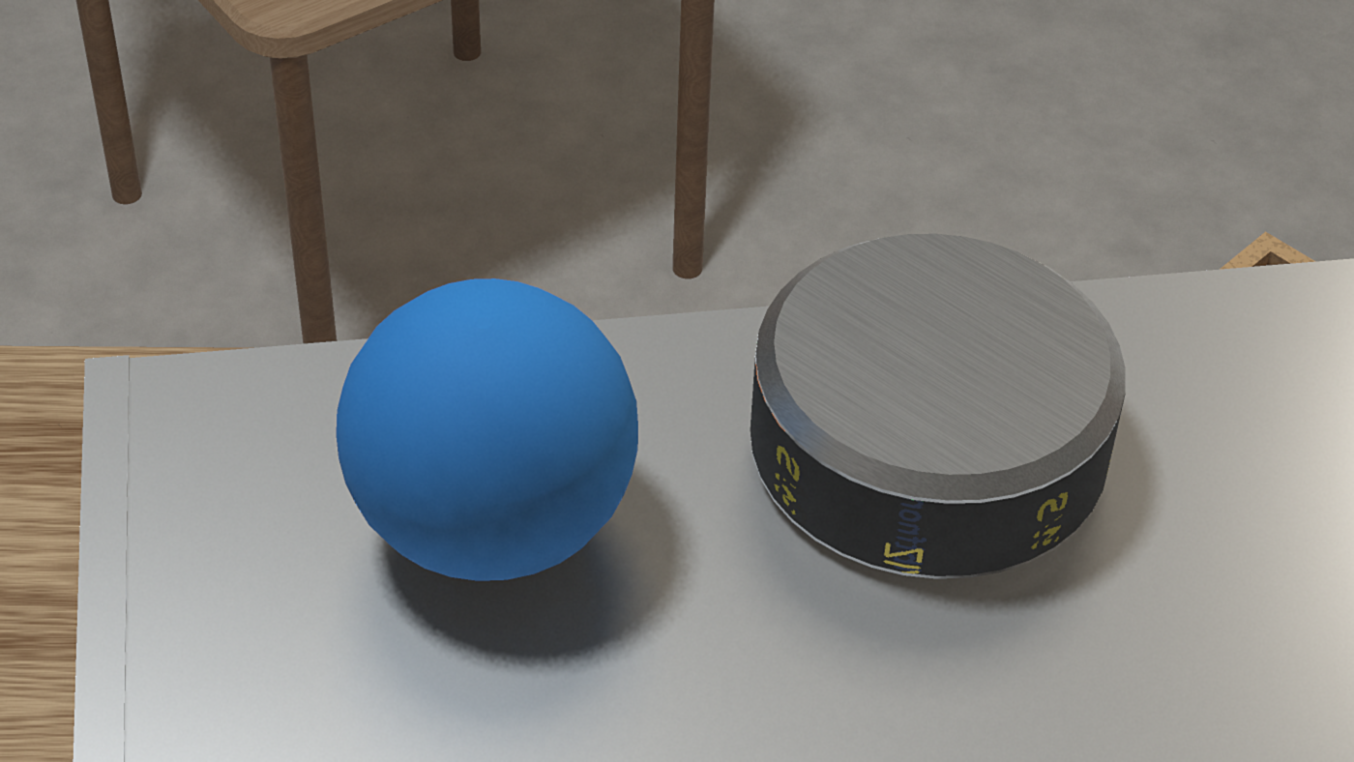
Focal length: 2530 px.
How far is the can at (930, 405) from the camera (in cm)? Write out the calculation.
Real size ≈ 8.2 cm
Opposite edges: (753, 386), (1117, 425)
Size in pixels = √((1117 - 753)² + (425 - 386)²) = 366 px
Distance = focal length × real size / size in pixels = 2530 × 8.2 / 366 = 56.7 cm
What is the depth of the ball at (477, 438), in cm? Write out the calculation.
Real size ≈ 6.5 cm
Opposite edges: (380, 536), (593, 323)
Size in pixels = √((593 - 380)² + (536 - 323)²) = 301 px
Distance = focal length × real size / size in pixels = 2530 × 6.5 / 301 = 54.6 cm
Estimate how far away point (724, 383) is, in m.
0.617
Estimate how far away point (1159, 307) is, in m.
0.639
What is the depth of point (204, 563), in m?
0.574
